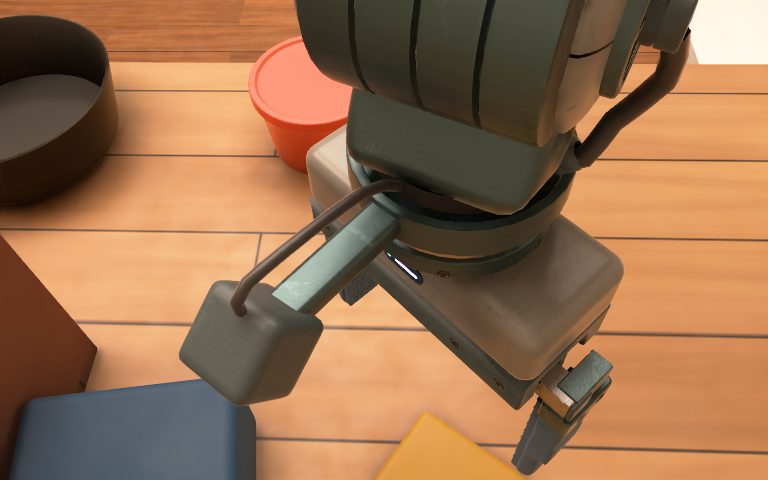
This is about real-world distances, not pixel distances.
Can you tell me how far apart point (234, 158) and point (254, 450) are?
0.842 feet

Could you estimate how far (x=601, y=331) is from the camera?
463 millimetres

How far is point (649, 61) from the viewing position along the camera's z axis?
198.2 centimetres

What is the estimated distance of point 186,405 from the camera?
367 mm

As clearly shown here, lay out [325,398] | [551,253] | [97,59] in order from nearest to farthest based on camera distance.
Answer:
[551,253] → [325,398] → [97,59]

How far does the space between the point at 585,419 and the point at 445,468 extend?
0.098 metres

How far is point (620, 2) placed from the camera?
12.4cm

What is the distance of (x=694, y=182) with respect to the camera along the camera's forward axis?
537 millimetres

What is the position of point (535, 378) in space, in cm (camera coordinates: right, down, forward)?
(4.9, 4.5, 21.8)

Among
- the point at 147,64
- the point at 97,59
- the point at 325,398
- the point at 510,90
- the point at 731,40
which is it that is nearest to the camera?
the point at 510,90

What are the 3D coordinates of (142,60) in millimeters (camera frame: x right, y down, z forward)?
(-739, -550, 2051)

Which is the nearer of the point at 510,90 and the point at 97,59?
the point at 510,90

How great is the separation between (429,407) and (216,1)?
6.801 feet

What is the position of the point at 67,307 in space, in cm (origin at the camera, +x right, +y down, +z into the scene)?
(-23.0, 4.9, 48.7)

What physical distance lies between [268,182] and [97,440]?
0.253 metres

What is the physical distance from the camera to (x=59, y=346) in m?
0.414

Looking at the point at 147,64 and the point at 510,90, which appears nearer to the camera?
the point at 510,90

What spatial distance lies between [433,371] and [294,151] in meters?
0.205

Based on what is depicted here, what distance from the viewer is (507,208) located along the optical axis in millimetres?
176

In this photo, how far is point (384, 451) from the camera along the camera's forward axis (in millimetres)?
420

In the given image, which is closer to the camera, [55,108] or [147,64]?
[55,108]

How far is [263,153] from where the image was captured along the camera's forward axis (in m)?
0.568

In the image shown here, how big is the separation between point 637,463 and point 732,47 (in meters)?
1.136
